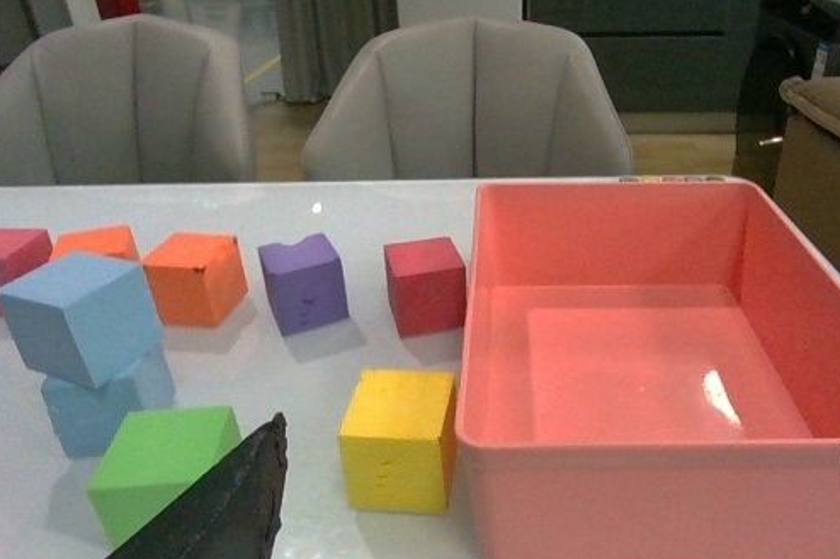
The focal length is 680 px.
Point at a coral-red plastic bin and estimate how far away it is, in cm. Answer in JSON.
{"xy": [686, 354], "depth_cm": 54.8}
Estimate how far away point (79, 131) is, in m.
1.075
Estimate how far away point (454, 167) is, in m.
1.092
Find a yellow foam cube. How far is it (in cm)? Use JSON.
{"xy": [400, 439], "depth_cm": 38.0}
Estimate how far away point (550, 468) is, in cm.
32.2
